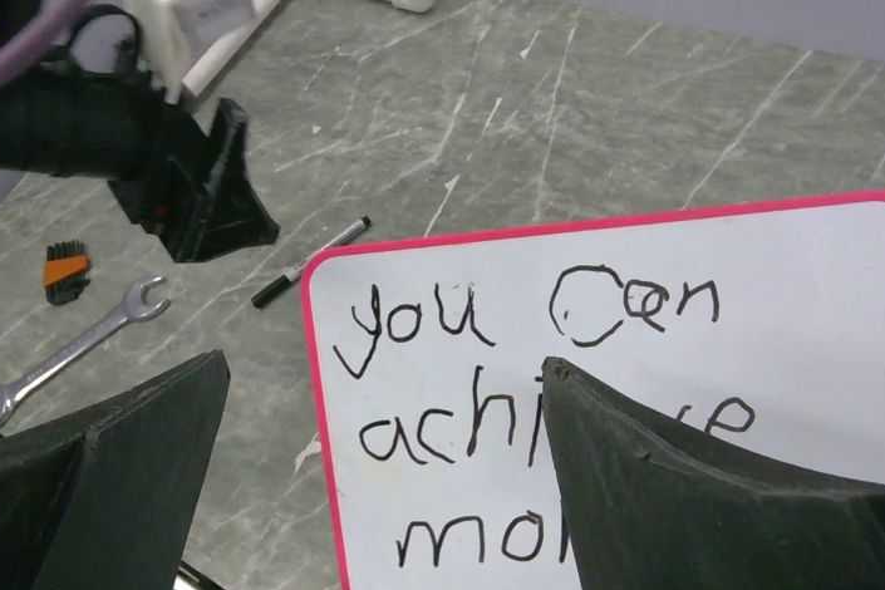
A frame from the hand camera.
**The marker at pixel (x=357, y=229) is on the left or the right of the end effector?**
Left.

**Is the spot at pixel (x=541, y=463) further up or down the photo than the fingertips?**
Down.

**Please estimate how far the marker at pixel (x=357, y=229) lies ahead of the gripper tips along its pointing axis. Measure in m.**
0.327 meters.

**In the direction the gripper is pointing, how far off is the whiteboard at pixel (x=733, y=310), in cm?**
11.2 centimeters.

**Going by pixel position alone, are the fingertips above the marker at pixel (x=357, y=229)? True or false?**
False.

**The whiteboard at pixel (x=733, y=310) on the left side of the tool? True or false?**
False.

